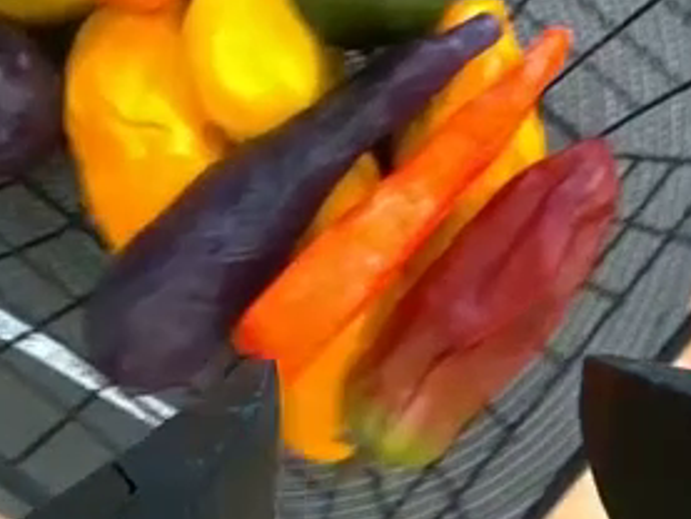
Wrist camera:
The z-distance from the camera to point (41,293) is thirty-three centimetres.
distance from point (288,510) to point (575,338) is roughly fourteen centimetres
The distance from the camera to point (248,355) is twenty-five centimetres.
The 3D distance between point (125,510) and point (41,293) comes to twenty-eight centimetres.
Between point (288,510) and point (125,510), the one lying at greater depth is point (288,510).
